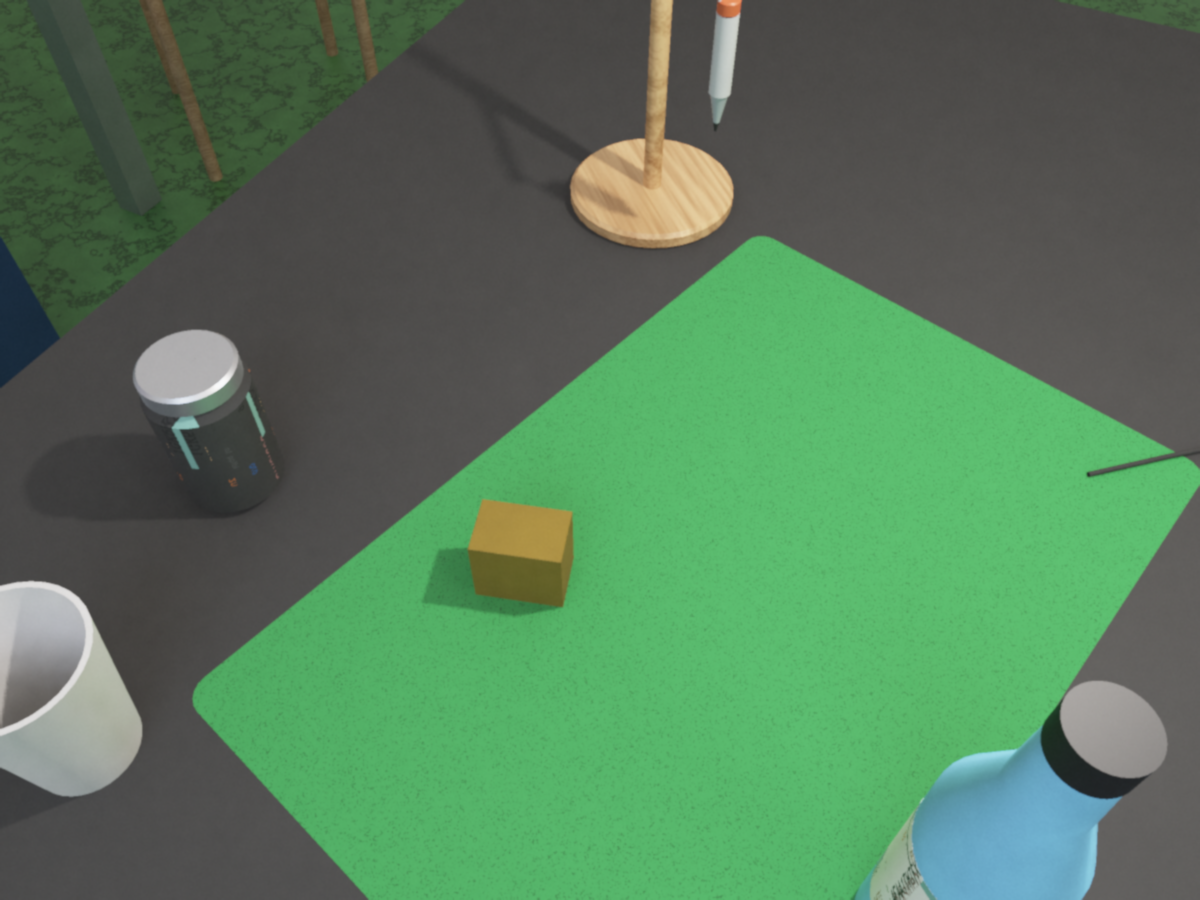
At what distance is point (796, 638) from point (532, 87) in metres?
0.595

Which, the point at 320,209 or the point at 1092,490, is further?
the point at 320,209

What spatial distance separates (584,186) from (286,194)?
0.808ft

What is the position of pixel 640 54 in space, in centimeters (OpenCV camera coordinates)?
(3.9, -38.1, 96.2)

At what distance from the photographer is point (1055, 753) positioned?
29.9 centimetres

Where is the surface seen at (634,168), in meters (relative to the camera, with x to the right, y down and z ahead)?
(0.028, -0.233, 0.825)

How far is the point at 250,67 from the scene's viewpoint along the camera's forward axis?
8.033 feet

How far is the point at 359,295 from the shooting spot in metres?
0.747

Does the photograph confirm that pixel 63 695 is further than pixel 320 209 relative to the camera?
No

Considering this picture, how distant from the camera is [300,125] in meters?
2.295

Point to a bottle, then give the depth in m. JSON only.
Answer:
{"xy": [1025, 807], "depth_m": 0.323}

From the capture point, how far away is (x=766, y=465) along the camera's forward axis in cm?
64.7

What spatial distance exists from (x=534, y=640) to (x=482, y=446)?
148 millimetres

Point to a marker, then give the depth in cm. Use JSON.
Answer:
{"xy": [723, 55], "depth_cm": 62.7}

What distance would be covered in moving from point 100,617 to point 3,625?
0.300 ft

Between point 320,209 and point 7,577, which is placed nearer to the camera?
point 7,577

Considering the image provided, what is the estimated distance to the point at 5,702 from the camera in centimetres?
50.2

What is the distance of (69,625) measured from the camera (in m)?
0.493

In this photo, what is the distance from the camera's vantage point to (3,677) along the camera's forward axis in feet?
1.634
